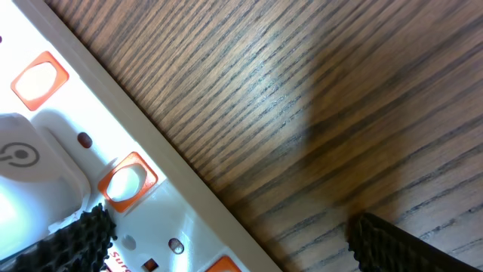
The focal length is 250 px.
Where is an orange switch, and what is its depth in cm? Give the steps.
Pixel: (44, 75)
Edges: (20, 99), (58, 62)
Apparent size = √((58 − 20)² + (99 − 62)²) = 53 px
Real size ≈ 2.2 cm
Distance from the camera = focal length × real size ÷ apparent size = 250 × 2.2 ÷ 53 = 10.4 cm
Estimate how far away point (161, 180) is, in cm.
9.6
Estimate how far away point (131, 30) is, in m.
0.108
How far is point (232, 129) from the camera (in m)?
0.105
